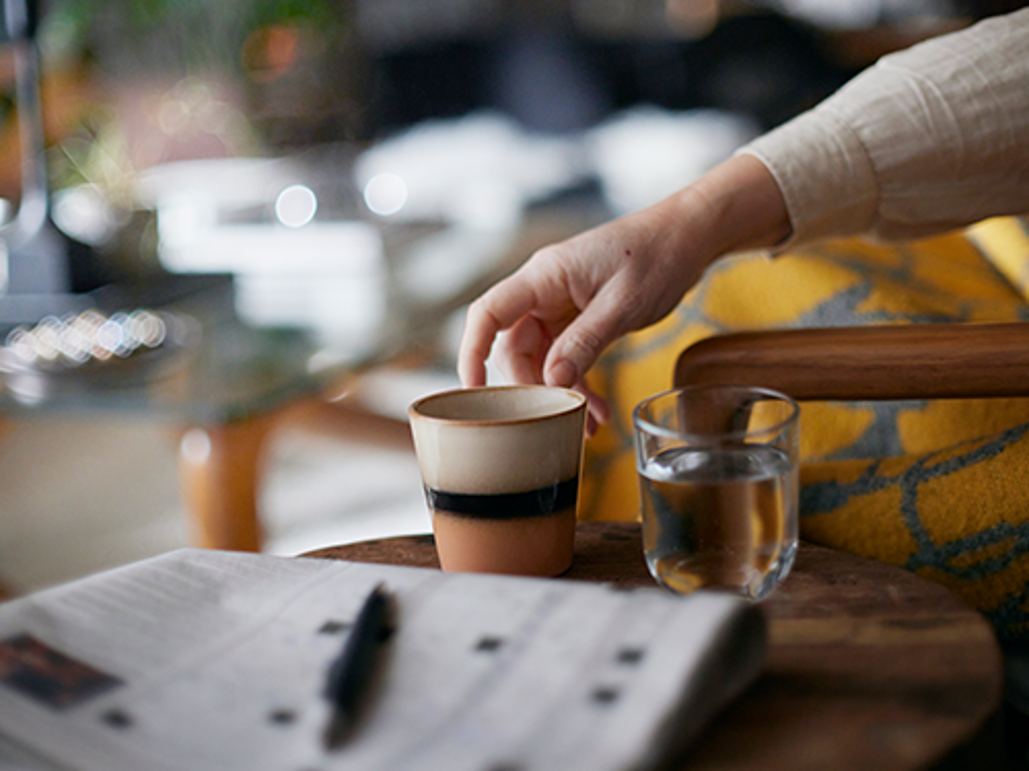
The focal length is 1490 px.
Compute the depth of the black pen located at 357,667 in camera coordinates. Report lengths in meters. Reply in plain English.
From where the picture was taken, the black pen located at 357,667 is about 0.533 m away.

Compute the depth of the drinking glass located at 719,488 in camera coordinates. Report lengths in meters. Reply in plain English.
From where the picture was taken, the drinking glass located at 719,488 is about 0.626 m away.

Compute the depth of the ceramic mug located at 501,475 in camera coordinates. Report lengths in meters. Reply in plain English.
From where the picture was taken, the ceramic mug located at 501,475 is about 0.660 m away.

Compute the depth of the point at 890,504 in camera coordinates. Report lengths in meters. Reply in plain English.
From where the picture was taken, the point at 890,504 is about 0.761 m away.

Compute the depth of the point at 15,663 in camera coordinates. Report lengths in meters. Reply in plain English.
From where the picture was taken, the point at 15,663 is about 0.545 m away.

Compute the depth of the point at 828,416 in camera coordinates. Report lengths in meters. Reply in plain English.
From where the picture was taken, the point at 828,416 is about 0.921 m away.

